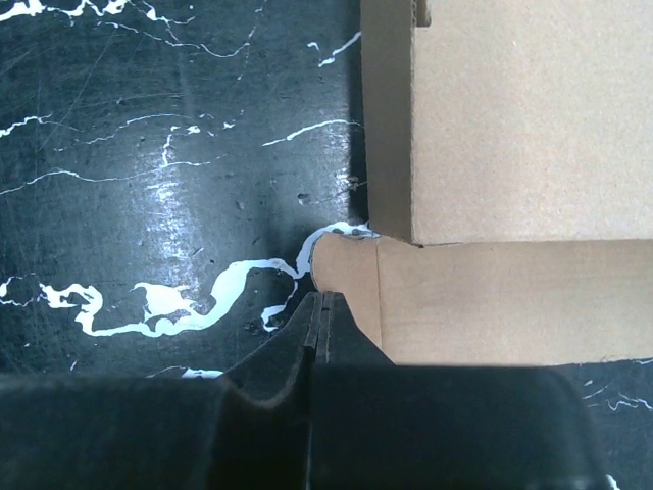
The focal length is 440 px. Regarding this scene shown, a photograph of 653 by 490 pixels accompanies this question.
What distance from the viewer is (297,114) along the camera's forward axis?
0.590 ft

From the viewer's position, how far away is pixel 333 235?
0.19 meters

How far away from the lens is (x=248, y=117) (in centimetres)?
17.8

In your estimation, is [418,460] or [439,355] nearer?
[418,460]

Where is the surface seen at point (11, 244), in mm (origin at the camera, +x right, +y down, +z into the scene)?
(-121, 0, 174)

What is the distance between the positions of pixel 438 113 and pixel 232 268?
10.4cm

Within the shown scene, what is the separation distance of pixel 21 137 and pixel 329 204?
0.12 meters

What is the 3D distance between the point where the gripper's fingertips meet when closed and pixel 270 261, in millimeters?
44

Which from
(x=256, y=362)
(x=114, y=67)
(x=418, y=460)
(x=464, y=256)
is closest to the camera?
(x=418, y=460)

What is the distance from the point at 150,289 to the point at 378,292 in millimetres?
94

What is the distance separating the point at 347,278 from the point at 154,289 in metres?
0.08

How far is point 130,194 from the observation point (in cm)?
17.7

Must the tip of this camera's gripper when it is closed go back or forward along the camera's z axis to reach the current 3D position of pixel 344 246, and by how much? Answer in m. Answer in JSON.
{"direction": "forward", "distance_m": 0.039}

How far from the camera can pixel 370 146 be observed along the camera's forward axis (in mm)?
182

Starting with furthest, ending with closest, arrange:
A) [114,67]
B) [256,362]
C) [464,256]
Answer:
[464,256] > [114,67] > [256,362]

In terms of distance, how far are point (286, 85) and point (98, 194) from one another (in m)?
0.09

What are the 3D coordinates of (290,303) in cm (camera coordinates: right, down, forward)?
(-1.5, 2.5, 18.8)

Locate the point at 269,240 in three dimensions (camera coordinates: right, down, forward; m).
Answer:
(-0.023, -0.002, 0.184)

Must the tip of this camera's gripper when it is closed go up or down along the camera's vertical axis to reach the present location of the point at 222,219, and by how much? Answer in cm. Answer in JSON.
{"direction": "up", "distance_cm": 2.9}

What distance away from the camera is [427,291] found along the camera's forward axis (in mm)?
195

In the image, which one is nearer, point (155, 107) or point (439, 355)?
point (155, 107)

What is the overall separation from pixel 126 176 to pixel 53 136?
2.9 centimetres

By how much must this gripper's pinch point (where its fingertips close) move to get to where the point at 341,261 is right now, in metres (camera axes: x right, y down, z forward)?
(0.007, -0.012, 0.040)

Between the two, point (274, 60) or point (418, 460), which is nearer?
point (418, 460)

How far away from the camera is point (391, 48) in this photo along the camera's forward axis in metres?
0.17

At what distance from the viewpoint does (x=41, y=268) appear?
6.94 inches

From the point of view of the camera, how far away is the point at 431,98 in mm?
172
